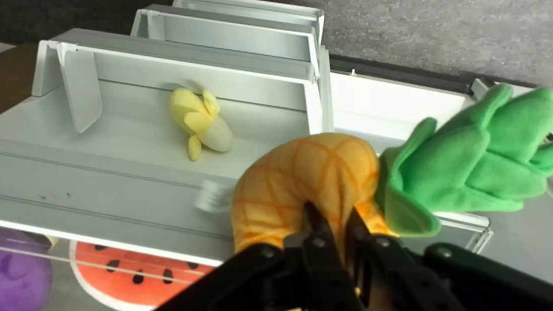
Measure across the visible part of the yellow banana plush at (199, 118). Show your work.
Actual size ≈ 10.7 cm
Endpoints: (186, 88), (212, 149)
Apparent size = √((212 − 186)² + (149 − 88)²) = 66 px
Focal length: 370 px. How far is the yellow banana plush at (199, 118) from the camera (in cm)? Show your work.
Distance from the camera = focal length × actual size ÷ apparent size = 370 × 10.7 ÷ 66 = 60.0 cm
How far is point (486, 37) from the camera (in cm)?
133.1
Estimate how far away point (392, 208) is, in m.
0.16
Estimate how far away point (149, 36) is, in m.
0.83
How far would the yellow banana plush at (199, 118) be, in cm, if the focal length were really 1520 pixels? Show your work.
Distance from the camera = focal length × actual size ÷ apparent size = 1520 × 10.7 ÷ 66 = 246.4 cm
